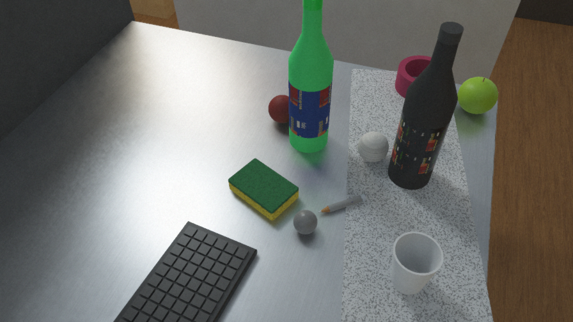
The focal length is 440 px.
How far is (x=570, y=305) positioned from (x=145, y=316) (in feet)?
4.58

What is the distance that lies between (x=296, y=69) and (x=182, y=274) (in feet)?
1.20

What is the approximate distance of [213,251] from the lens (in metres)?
0.69

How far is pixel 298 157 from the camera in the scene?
33.26 inches

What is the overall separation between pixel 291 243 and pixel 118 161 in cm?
37.5

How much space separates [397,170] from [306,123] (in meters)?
0.18

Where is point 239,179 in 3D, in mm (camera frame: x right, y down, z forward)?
(-82, 33, 775)

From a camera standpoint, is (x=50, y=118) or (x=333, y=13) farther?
(x=333, y=13)

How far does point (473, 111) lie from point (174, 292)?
662mm

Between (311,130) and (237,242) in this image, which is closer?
(237,242)

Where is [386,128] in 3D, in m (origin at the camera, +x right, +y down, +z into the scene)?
(0.202, -0.065, 0.893)

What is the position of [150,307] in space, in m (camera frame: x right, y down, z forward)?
(-0.194, 0.209, 0.633)

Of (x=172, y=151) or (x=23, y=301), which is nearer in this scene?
(x=23, y=301)

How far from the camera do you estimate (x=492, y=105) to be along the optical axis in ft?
2.89

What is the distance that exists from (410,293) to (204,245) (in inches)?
12.62

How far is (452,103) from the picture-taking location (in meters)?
0.65

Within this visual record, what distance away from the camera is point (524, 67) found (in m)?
2.27

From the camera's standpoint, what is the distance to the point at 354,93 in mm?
968

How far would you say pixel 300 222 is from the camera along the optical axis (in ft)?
2.31

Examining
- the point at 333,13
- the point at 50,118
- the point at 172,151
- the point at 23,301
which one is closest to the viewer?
the point at 23,301

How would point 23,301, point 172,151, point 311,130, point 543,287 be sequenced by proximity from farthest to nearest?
1. point 543,287
2. point 172,151
3. point 311,130
4. point 23,301

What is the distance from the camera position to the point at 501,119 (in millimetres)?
2016

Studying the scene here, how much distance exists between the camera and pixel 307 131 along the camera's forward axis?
2.659 ft
